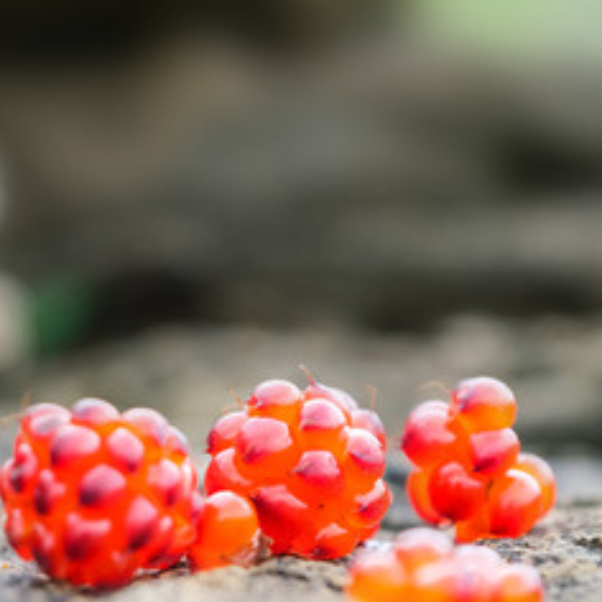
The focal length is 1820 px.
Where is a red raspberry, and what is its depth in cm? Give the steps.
Location: (98, 493)
Endpoints: (1, 470), (197, 516)
Span in pixels = sqrt((197 - 1)^2 + (516 - 470)^2) = 201 px
True span: about 1.4 cm
Distance from the camera = focal length * true span / span in pixels = 1820 * 1.4 / 201 = 12.7 cm
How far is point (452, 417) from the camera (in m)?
0.14
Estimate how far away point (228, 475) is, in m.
0.14
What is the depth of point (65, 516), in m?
0.12
